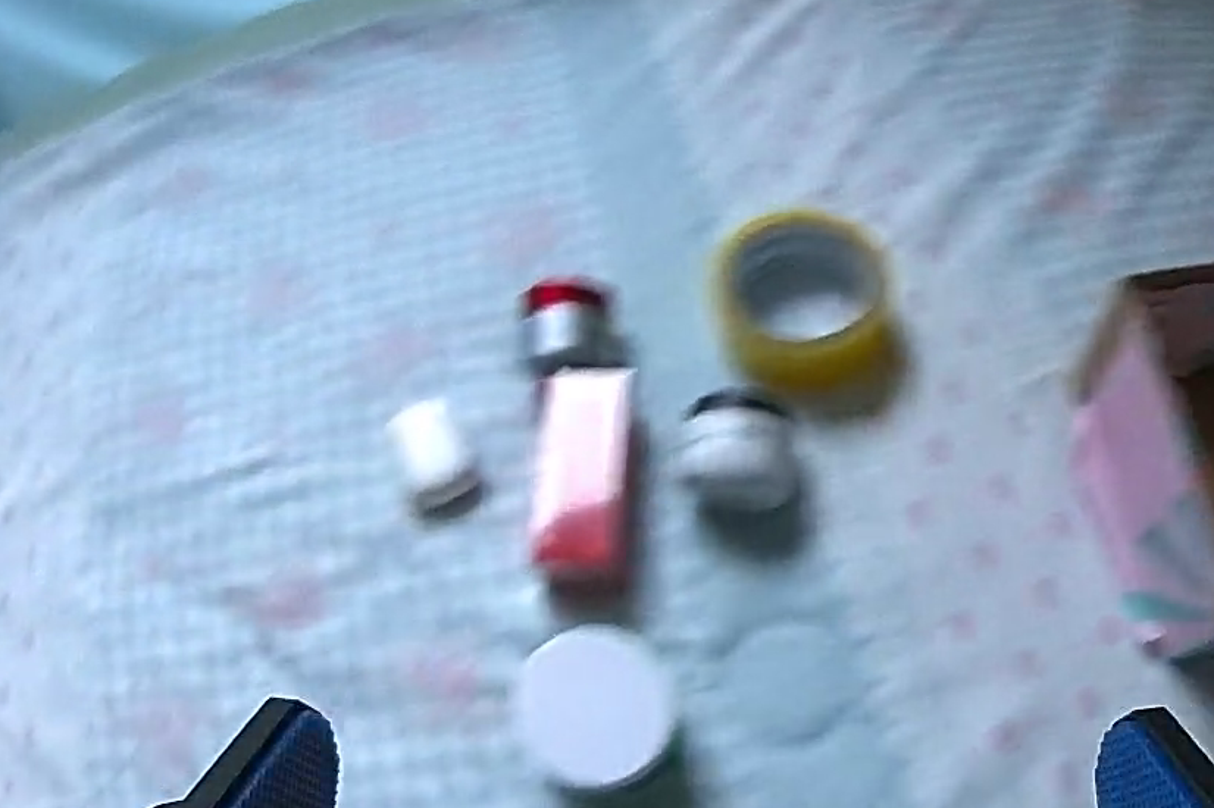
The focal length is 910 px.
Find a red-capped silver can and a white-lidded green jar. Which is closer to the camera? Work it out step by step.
Red-capped silver can: at (568, 320), depth: about 46.5 cm
White-lidded green jar: at (600, 727), depth: about 36.7 cm
Compare the depths: 36.7 < 46.5
Closer: white-lidded green jar
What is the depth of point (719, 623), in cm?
43.7
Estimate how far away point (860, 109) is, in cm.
57.9
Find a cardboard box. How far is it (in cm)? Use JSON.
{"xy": [1148, 438], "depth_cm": 39.0}
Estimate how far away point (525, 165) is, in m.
0.567
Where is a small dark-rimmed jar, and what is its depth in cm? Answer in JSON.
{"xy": [740, 448], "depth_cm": 42.7}
